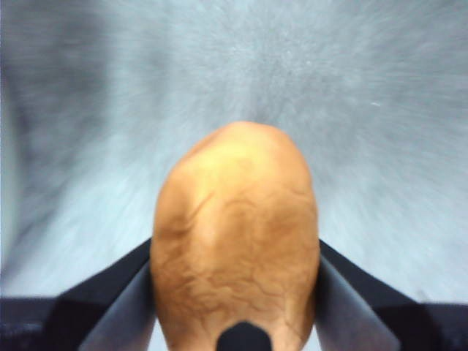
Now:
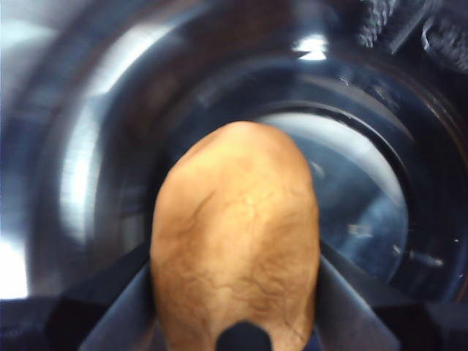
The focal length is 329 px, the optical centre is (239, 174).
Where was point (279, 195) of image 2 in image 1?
moved
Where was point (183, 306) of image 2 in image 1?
moved
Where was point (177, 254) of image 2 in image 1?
moved
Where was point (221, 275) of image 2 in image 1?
moved
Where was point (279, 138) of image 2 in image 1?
moved
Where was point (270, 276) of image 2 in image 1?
moved
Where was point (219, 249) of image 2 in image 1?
moved
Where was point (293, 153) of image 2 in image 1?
moved
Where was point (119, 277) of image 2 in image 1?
on the gripper
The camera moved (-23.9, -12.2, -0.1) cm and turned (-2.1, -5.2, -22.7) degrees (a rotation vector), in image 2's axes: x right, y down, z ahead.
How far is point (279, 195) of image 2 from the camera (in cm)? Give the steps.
In image 1: it moved, so can't triangulate
Depth by eye ≈ 8.8 cm
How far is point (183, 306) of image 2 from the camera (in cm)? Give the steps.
In image 1: it moved, so can't triangulate
Depth by eye ≈ 8.6 cm
